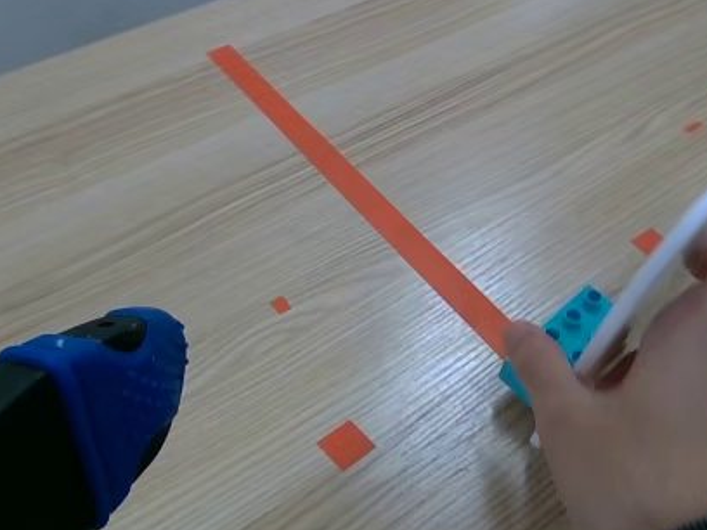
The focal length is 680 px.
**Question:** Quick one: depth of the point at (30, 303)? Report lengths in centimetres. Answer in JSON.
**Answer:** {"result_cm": 37.6}

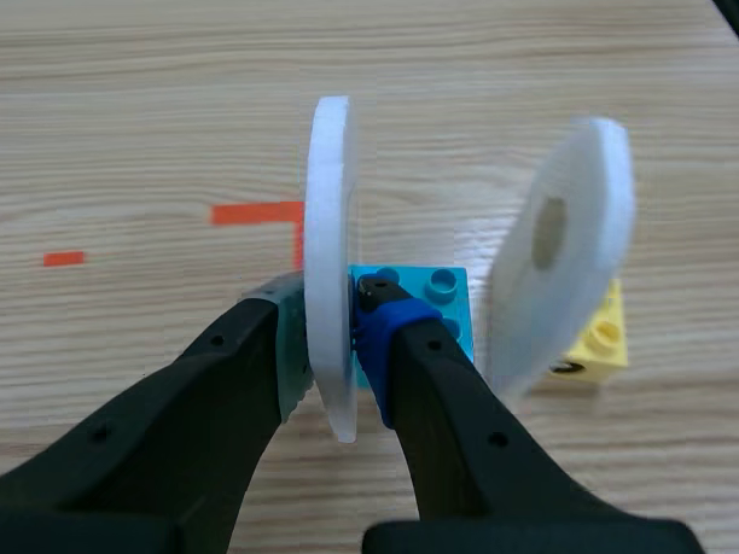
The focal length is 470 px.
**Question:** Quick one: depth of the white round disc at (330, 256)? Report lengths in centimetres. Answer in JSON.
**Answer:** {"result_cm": 8.8}

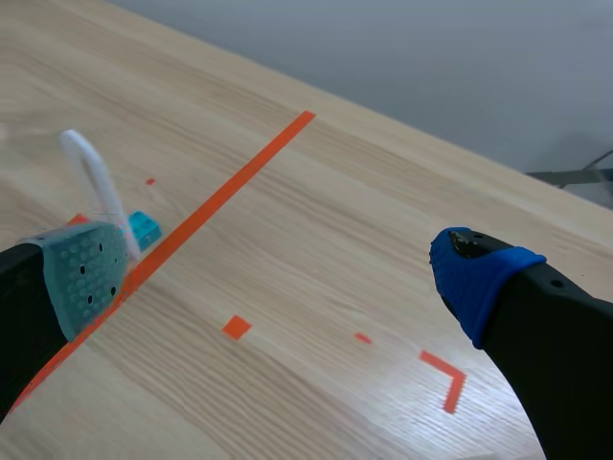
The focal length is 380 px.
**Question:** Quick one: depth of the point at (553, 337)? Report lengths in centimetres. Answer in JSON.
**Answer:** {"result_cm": 7.1}

